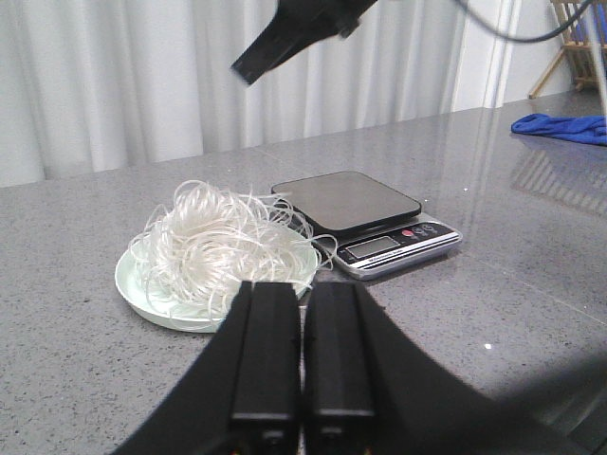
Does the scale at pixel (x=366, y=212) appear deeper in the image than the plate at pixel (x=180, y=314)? Yes
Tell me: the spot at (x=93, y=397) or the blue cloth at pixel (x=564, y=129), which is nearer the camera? The spot at (x=93, y=397)
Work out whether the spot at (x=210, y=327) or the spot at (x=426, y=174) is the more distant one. The spot at (x=426, y=174)
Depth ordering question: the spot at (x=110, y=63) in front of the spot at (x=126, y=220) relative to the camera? No
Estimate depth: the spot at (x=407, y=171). 75.0 cm
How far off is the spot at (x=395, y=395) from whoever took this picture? 7.0 cm
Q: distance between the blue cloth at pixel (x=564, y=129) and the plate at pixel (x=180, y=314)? 88.2 cm
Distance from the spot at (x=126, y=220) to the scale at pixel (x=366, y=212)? 28.6 cm
